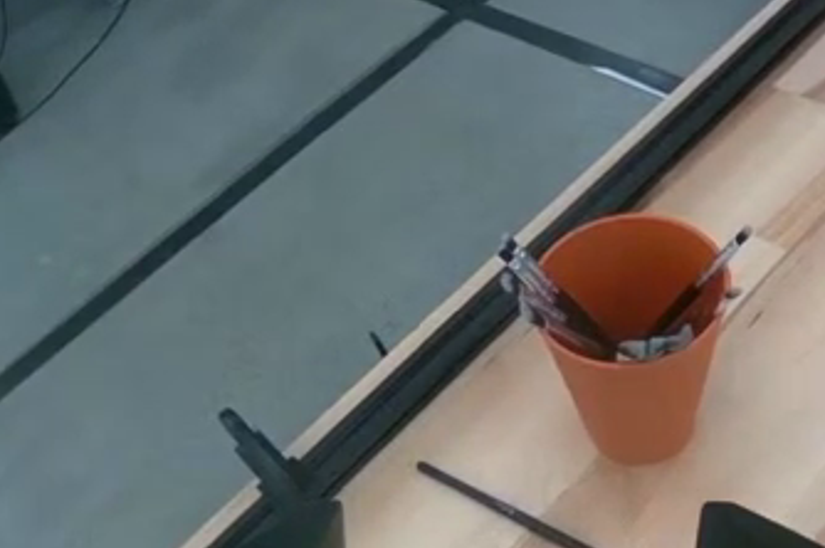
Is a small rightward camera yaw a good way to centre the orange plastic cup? Yes.
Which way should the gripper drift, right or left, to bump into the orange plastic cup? Right.
